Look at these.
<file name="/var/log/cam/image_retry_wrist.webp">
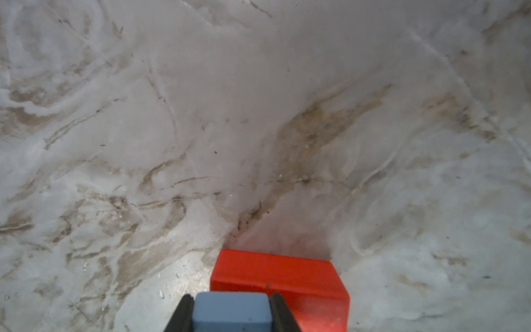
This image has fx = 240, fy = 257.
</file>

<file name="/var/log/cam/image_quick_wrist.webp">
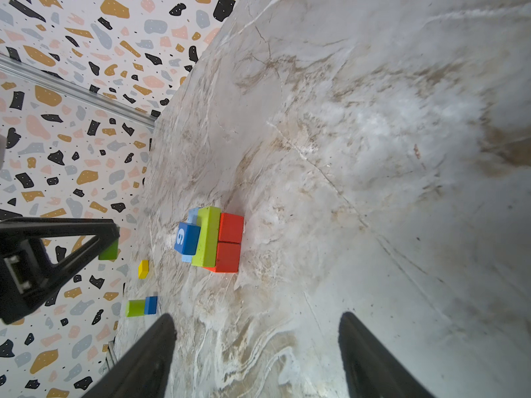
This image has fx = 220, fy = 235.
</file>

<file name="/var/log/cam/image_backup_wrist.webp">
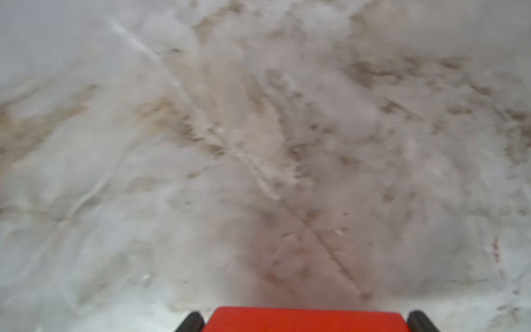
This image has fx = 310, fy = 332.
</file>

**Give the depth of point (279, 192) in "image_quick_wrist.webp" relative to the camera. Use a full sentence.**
Measured from the camera, point (279, 192) in "image_quick_wrist.webp" is 22.5 cm away.

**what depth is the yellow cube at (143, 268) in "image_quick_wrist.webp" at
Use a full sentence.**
The distance between the camera and the yellow cube at (143, 268) in "image_quick_wrist.webp" comes out to 51.5 cm.

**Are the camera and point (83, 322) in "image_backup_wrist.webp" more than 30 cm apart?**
No.

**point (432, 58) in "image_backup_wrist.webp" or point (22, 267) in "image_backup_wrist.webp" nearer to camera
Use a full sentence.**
Of point (432, 58) in "image_backup_wrist.webp" and point (22, 267) in "image_backup_wrist.webp", the camera is closer to point (432, 58) in "image_backup_wrist.webp".

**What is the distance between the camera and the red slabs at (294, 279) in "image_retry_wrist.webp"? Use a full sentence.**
The distance from the camera to the red slabs at (294, 279) in "image_retry_wrist.webp" is 10.7 cm.

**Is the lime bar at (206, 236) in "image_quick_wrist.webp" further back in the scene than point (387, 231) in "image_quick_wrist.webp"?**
Yes.

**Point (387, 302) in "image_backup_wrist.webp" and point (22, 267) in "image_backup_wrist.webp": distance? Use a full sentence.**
From point (387, 302) in "image_backup_wrist.webp" to point (22, 267) in "image_backup_wrist.webp" it is 13.9 cm.

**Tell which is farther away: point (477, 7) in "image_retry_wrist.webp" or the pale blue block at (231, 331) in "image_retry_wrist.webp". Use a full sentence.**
Of point (477, 7) in "image_retry_wrist.webp" and the pale blue block at (231, 331) in "image_retry_wrist.webp", the more distant from the viewpoint is point (477, 7) in "image_retry_wrist.webp".

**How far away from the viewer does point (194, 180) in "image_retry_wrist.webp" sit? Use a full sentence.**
The scene depth at point (194, 180) in "image_retry_wrist.webp" is 12.5 cm.

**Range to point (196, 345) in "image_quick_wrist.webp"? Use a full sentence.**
Relative to the camera, point (196, 345) in "image_quick_wrist.webp" sits at a depth of 29.1 cm.

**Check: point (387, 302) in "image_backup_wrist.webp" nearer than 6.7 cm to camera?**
No.

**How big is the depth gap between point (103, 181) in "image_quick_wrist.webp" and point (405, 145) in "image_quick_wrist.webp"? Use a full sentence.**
The front-to-back separation from point (405, 145) in "image_quick_wrist.webp" back to point (103, 181) in "image_quick_wrist.webp" is 59.7 cm.

